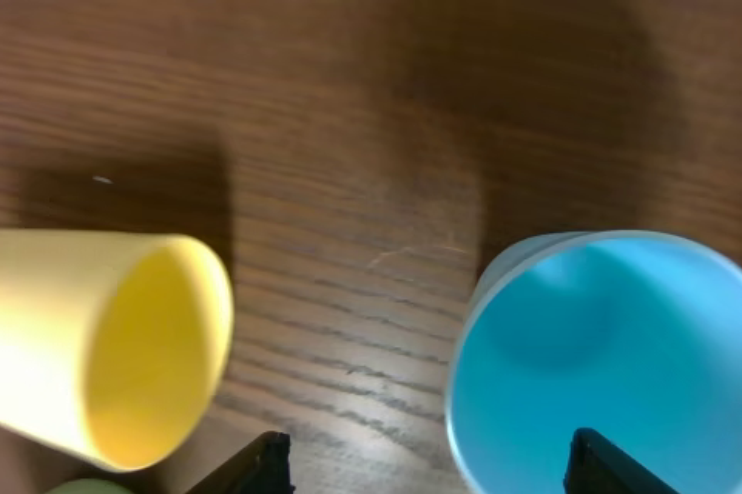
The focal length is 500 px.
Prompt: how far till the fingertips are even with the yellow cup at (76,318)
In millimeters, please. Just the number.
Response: 45

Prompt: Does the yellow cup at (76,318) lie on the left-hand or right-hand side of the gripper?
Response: left

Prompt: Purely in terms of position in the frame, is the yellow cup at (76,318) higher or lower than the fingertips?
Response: higher

